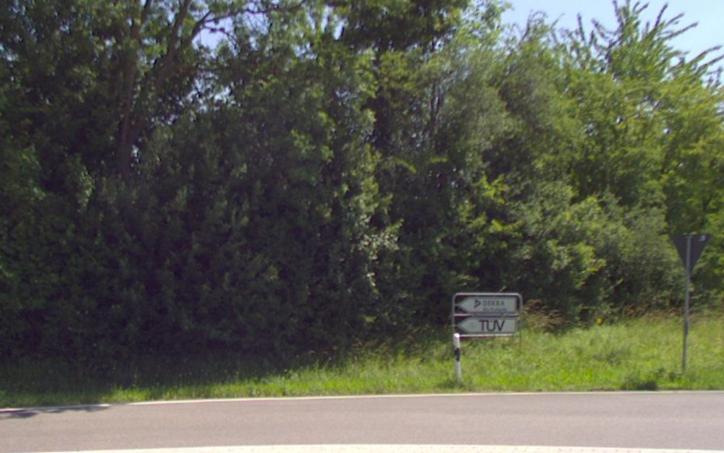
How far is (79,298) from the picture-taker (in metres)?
17.4

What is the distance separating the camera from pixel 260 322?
18.4 metres

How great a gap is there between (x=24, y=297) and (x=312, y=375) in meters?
6.12

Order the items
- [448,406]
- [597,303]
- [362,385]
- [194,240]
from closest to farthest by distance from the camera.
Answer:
[448,406] → [362,385] → [194,240] → [597,303]

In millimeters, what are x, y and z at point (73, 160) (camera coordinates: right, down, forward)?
(-6122, -1417, 17778)

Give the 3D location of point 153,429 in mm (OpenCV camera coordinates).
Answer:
(-2808, 2660, 11280)

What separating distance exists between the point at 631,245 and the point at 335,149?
858 centimetres

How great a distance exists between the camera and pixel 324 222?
1876 centimetres

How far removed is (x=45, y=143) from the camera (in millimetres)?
17519

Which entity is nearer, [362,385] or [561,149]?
[362,385]

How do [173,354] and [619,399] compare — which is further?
[173,354]

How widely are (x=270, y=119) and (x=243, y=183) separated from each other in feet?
6.16

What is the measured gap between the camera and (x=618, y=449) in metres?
9.75

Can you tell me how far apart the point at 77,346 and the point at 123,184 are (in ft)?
11.4

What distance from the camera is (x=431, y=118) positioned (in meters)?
25.2

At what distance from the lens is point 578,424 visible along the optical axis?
38.5 ft

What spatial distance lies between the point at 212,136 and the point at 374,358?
5.88 m

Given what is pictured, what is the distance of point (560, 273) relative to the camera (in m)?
22.9

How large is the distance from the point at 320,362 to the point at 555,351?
17.3ft

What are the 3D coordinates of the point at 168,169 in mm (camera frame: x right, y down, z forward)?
(-3757, -1090, 16602)

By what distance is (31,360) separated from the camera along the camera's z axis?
56.1ft

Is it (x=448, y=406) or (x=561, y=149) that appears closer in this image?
(x=448, y=406)

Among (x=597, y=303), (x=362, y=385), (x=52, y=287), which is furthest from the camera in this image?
(x=597, y=303)
